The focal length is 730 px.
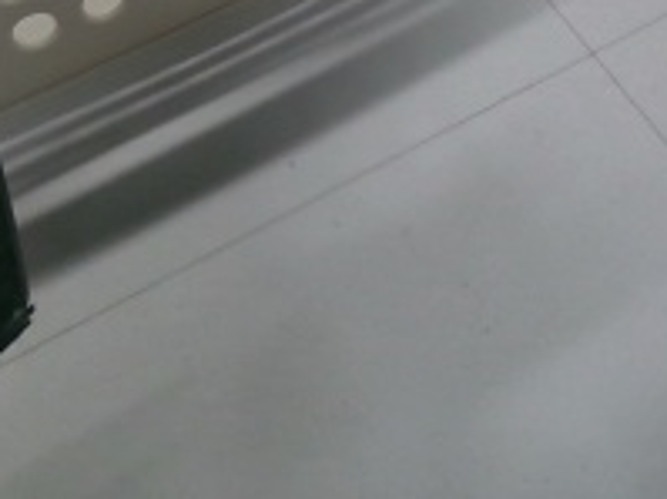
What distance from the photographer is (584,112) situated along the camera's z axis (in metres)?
0.170

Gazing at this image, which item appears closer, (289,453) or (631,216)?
(289,453)

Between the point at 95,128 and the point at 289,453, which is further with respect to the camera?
the point at 95,128

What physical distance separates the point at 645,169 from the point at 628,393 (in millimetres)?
52

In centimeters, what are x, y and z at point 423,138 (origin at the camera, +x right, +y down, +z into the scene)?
(2.0, -2.5, 16.5)

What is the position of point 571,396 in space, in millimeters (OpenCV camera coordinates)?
(48, 30, 147)

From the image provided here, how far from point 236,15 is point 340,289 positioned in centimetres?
7.2

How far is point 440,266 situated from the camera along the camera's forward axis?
0.155m

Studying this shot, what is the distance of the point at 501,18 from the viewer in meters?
0.177

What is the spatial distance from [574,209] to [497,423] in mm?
51

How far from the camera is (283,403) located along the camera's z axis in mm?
143

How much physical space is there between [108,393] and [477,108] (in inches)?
4.00

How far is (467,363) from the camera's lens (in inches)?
5.84

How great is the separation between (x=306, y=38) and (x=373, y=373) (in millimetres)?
80

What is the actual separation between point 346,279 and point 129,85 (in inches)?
2.64

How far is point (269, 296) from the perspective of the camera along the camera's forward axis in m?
0.150

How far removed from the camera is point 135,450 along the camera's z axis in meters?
0.139

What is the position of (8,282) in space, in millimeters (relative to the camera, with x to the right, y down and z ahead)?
(-38, 4, 85)

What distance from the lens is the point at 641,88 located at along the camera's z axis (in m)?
0.173

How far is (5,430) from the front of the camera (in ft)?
0.453
